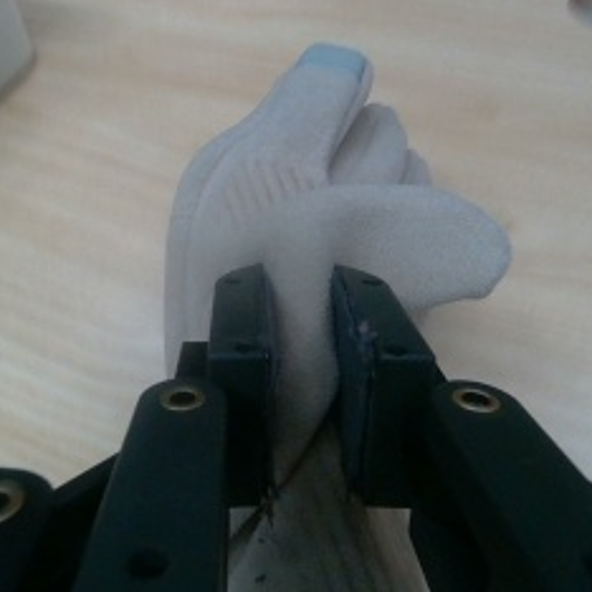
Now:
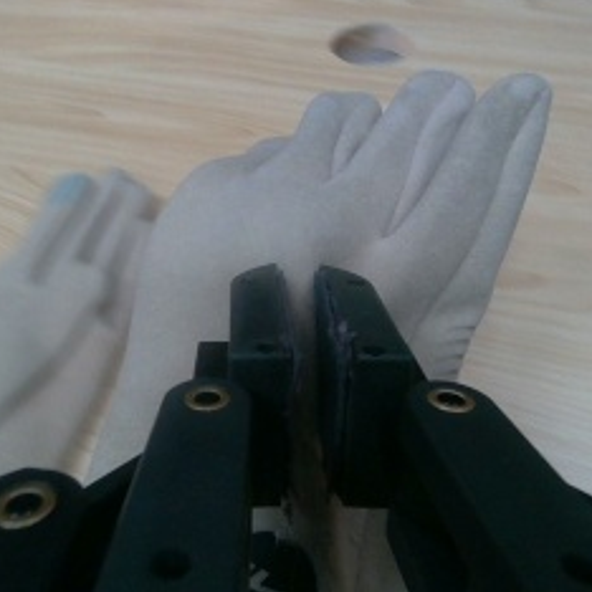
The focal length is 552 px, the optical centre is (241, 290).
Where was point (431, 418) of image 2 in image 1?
on the gripper
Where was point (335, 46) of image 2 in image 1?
[574, 5]
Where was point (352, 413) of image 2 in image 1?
on the gripper
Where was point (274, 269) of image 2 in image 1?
moved
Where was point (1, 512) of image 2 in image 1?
on the gripper
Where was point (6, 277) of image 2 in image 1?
hidden
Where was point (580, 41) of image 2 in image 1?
out of view
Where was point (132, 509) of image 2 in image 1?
on the gripper
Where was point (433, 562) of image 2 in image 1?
on the gripper
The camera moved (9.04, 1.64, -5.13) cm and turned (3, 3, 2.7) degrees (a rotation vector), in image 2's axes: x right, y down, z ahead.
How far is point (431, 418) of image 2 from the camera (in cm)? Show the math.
In image 1: it moves with the camera, so can't triangulate
Depth ~ 6.8 cm
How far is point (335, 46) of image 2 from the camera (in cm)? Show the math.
In image 1: (574, 5)
Lens distortion: small
Corrected for the turn = (574, 5) rotated by (-3, -3, -2.7) degrees = (516, 34)
Parallax in x = 516 - 335 = 181 px
Pixels from centre = 516 - 241 = 275 px
Depth = (focal length * move right - pixels from centre * move ahead) / parallax = (552 * 9.04 - 275 * (-5.13)) / 181 = (4990.08 - (-1410.75)) / 181 = 6400.83 / 181 = 35.4 cm
